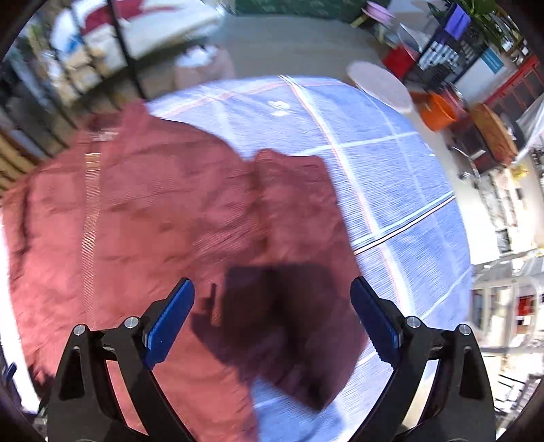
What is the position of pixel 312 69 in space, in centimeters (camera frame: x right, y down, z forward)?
(25.8, -97.2, 106.4)

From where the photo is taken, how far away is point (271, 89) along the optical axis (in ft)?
0.956

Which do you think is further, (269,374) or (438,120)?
(438,120)

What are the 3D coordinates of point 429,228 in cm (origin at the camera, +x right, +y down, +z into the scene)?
(25.8, 1.2, 27.1)

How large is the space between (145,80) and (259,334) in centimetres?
138.3

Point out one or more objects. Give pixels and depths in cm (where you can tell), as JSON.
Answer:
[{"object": "checked cloth", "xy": [391, 170], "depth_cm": 27.5}, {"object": "jacket", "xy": [136, 221]}]

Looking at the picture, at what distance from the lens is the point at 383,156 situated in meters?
0.277

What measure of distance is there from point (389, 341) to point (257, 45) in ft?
5.481

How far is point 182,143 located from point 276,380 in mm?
316

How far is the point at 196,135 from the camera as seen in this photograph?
0.827 ft

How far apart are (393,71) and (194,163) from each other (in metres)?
2.002

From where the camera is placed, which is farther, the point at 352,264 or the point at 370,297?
the point at 352,264

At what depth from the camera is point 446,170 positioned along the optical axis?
1244mm

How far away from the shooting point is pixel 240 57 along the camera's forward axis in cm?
102.9

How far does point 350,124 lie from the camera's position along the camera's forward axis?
11.15 inches

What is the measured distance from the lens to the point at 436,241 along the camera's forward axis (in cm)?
27.0

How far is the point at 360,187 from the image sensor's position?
264 mm

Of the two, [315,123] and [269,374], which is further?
[315,123]
